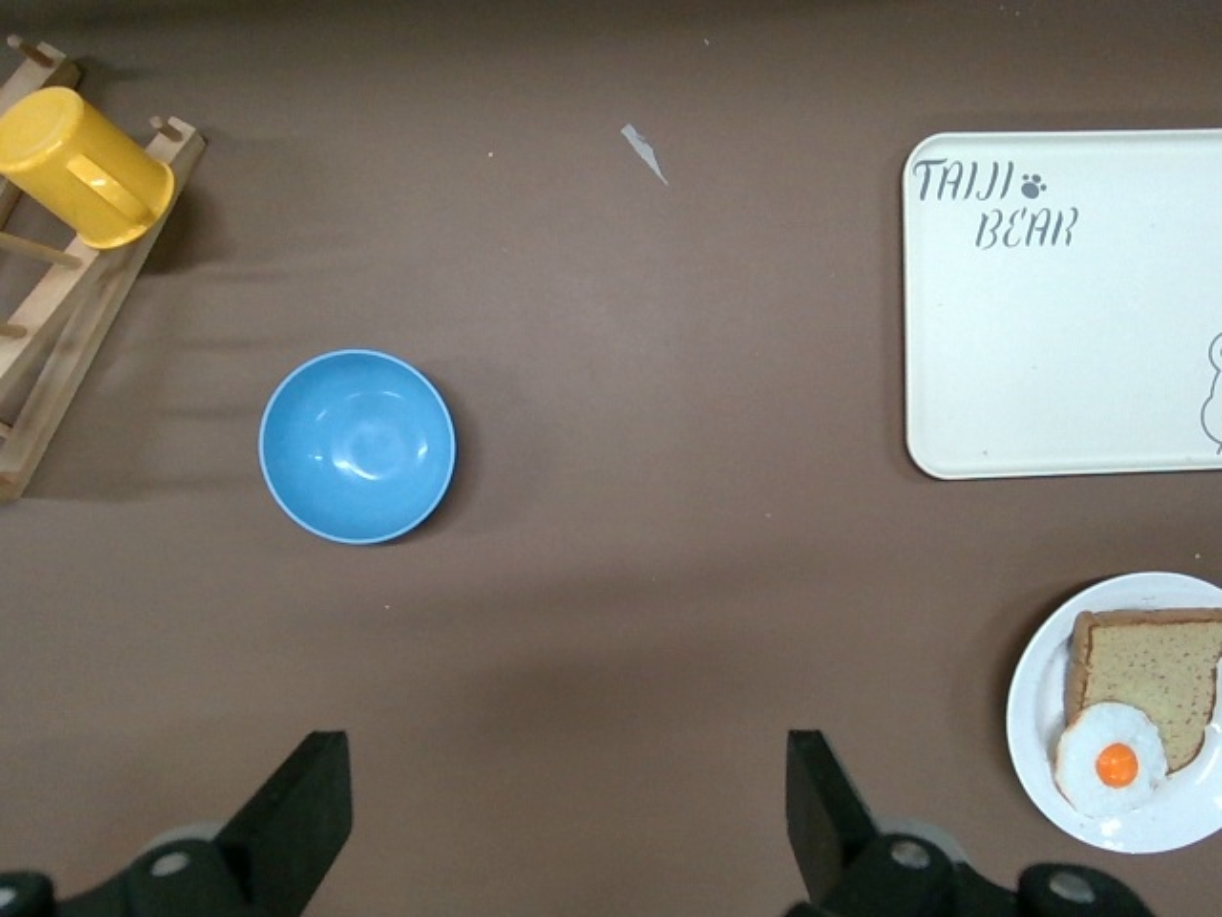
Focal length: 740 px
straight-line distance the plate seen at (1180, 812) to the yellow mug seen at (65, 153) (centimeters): 90.2
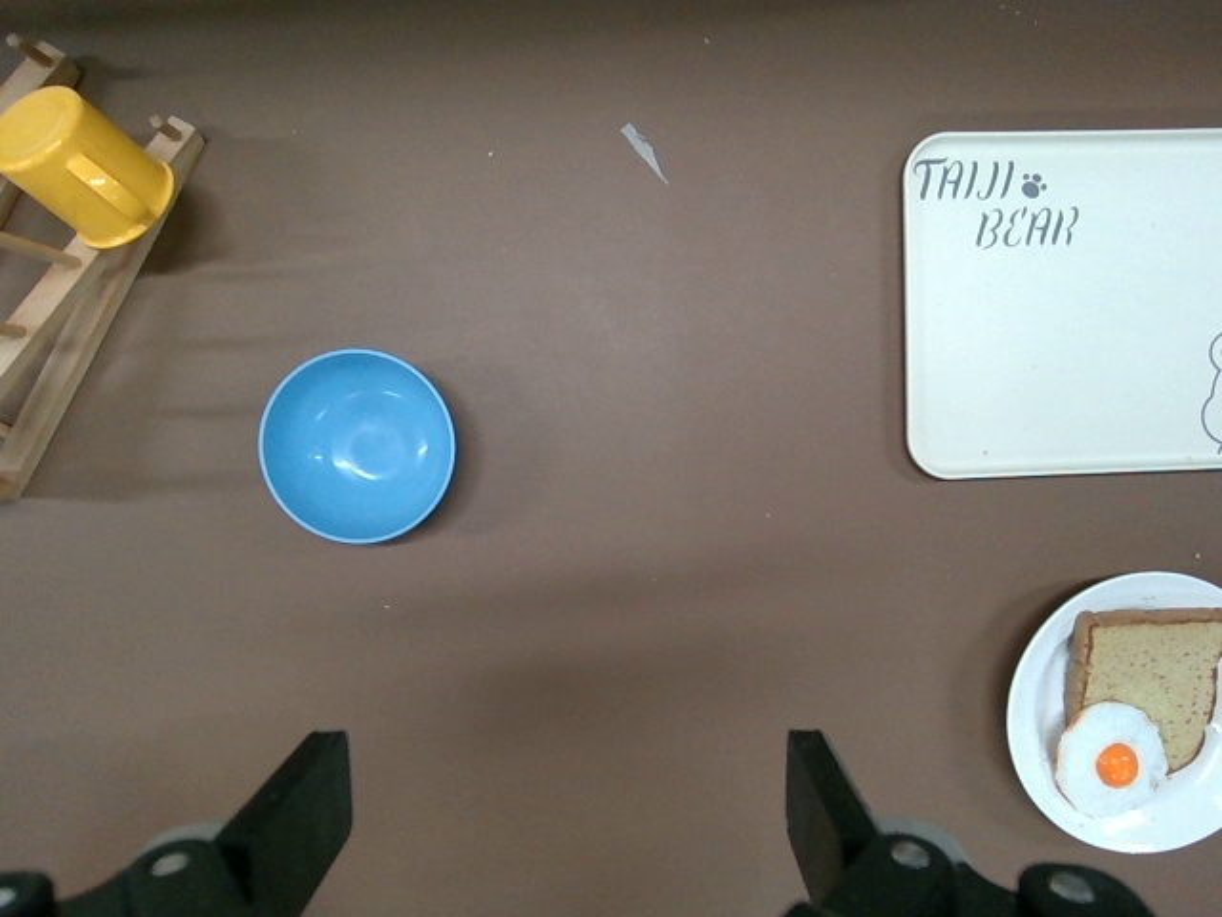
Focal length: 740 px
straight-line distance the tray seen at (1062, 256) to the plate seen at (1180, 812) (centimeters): 44.2
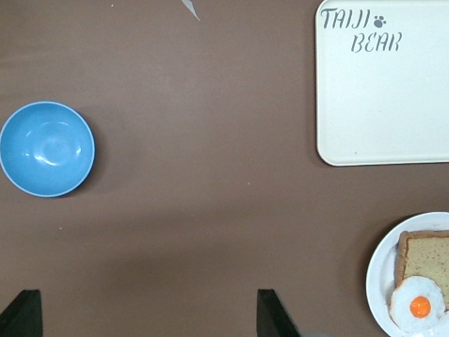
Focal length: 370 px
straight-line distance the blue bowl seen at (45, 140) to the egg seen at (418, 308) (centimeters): 62.4
